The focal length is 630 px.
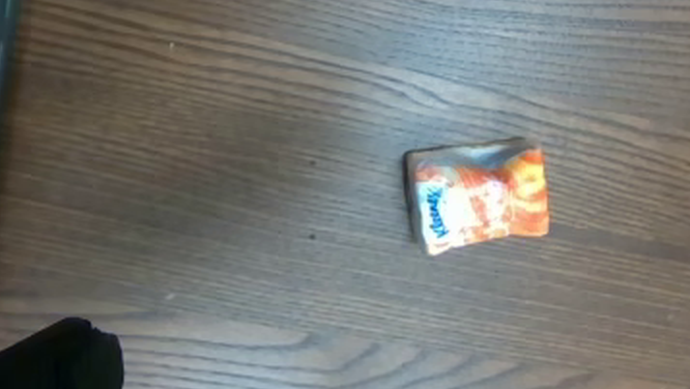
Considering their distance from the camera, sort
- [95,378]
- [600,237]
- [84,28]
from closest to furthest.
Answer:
[95,378] → [84,28] → [600,237]

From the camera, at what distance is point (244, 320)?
1.242ft

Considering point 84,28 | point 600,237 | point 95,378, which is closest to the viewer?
point 95,378

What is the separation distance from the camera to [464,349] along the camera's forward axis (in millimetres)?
390

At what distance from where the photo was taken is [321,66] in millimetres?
349

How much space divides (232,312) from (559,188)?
20.6 cm

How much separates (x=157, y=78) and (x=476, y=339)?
0.241 meters

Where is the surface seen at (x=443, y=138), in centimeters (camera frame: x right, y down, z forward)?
(5.8, -3.3, 36.1)

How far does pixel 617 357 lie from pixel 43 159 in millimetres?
361

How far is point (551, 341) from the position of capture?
1.287ft

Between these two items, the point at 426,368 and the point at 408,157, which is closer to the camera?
the point at 408,157

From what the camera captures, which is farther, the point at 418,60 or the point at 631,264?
the point at 631,264

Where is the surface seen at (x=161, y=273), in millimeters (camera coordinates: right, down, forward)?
(-102, 44, 370)

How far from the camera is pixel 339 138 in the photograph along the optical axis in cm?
35.8

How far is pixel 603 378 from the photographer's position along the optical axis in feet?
1.312

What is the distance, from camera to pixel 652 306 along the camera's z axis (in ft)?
1.284

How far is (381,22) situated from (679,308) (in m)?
0.263

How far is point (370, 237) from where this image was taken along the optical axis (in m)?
0.371

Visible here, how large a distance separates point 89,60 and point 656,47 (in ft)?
1.060

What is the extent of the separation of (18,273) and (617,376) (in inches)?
14.29

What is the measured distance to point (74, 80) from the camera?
13.57 inches

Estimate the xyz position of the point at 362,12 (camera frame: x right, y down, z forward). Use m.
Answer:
(0.010, -0.101, 0.343)

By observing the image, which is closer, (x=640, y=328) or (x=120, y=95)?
(x=120, y=95)
